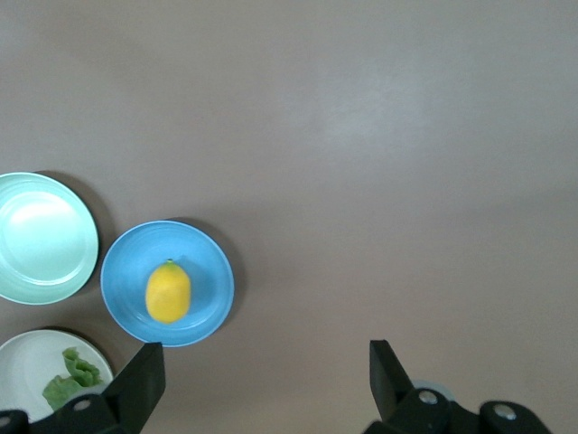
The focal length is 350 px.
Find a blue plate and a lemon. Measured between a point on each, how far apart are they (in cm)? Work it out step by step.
Blue plate: at (122, 271), depth ~ 52.5 cm
Lemon: at (167, 291), depth ~ 48.2 cm
Difference in the image plane ~ 8.6 cm
Depth difference = 52.5 - 48.2 = 4.3 cm
Total distance = sqrt(difference in the image plane**2 + depth difference**2) = sqrt(8.6**2 + 4.3**2) = 9.6 cm
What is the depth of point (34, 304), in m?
0.525
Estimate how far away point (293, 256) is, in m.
0.540
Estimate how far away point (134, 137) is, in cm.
50.9
